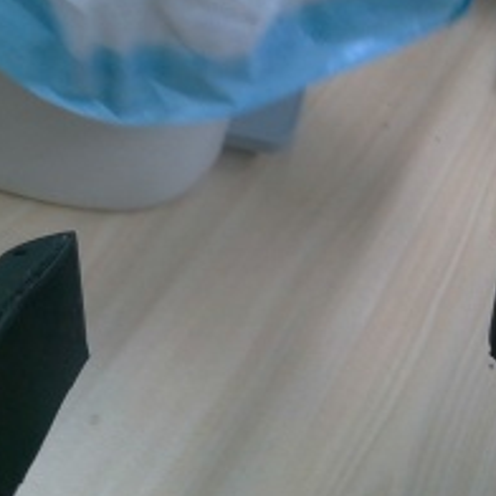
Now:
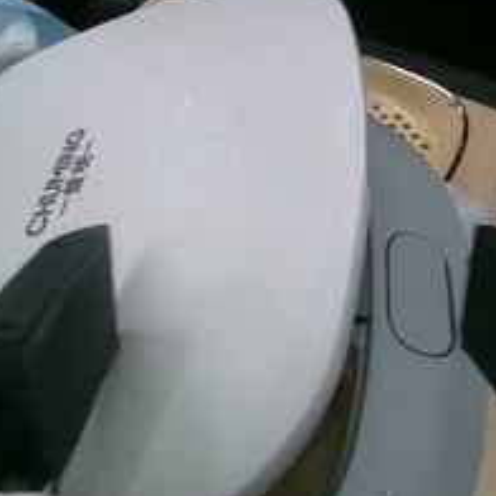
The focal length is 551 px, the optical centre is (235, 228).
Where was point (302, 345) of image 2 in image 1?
out of view
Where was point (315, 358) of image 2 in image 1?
out of view
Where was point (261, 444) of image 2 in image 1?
out of view
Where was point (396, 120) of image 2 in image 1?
out of view
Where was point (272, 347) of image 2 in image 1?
out of view
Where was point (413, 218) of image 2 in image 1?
out of view
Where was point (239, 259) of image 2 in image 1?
out of view
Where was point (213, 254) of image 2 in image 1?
out of view
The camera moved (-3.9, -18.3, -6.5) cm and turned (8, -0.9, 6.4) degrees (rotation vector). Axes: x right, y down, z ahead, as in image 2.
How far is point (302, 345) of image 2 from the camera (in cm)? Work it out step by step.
Same point in image 1: out of view, so can't triangulate
Estimated depth ~ 9.2 cm
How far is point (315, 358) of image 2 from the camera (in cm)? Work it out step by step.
Same point in image 1: out of view, so can't triangulate
Estimated depth ~ 9.0 cm
